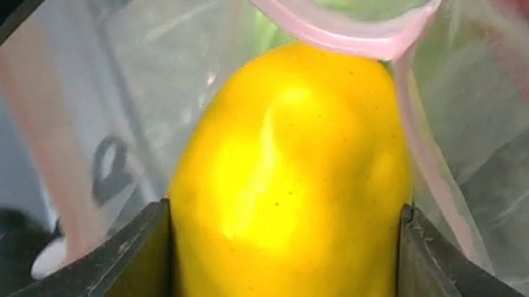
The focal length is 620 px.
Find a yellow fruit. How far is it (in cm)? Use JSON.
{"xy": [290, 186], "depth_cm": 12.4}
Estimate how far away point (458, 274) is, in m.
0.099
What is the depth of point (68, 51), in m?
0.492
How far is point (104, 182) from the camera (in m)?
0.432
